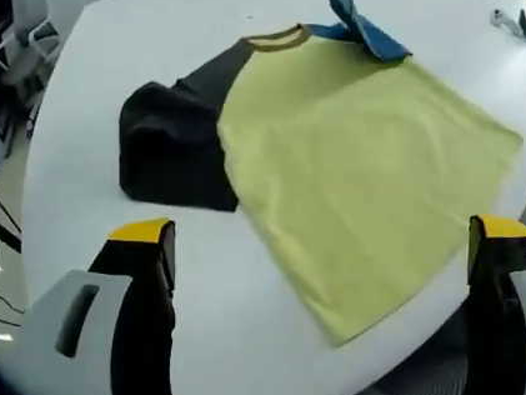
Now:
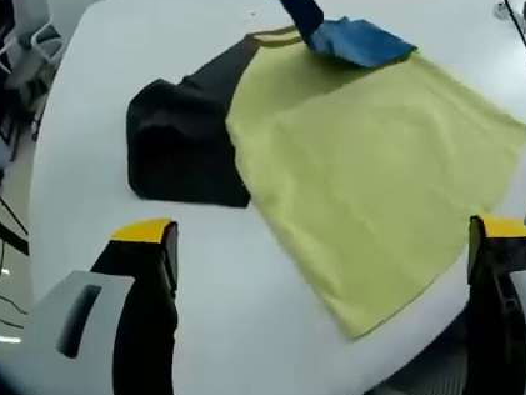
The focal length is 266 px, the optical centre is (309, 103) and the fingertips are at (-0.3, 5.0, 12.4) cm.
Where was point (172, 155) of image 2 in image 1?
[163, 158]
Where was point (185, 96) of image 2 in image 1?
[178, 99]
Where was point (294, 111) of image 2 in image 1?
[285, 117]
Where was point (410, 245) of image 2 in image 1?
[397, 252]
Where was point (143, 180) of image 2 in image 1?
[134, 182]
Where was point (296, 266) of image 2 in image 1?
[283, 272]
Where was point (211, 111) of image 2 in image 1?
[203, 115]
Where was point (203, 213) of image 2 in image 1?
[193, 216]
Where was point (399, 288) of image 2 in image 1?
[384, 295]
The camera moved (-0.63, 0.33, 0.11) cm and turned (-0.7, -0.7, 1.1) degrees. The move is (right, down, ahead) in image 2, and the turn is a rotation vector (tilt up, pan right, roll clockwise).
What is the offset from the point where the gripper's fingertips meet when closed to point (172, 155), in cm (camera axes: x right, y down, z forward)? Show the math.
In image 1: (163, 158)
Lens distortion: too large to triangulate
Depth by eye ≈ 25.6 cm
Right of the camera ≈ -14.9 cm
Down from the camera ≈ 5.6 cm
From the fingertips = (right, down, depth) - fingertips = (-14.9, 5.6, 25.6) - (-0.3, 5.0, 12.4) = (-14.6, 0.6, 13.2) cm
If I closed now, would that point be between the fingertips? no
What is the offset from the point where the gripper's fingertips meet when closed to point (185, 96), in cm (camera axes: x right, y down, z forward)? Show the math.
In image 1: (178, 99)
Lens distortion: too large to triangulate
Depth by eye ≈ 31.4 cm
Right of the camera ≈ -15.9 cm
Down from the camera ≈ -0.9 cm
From the fingertips = (right, down, depth) - fingertips = (-15.9, -0.9, 31.4) - (-0.3, 5.0, 12.4) = (-15.6, -5.9, 19.0) cm
If I closed now, would that point be between the fingertips? no
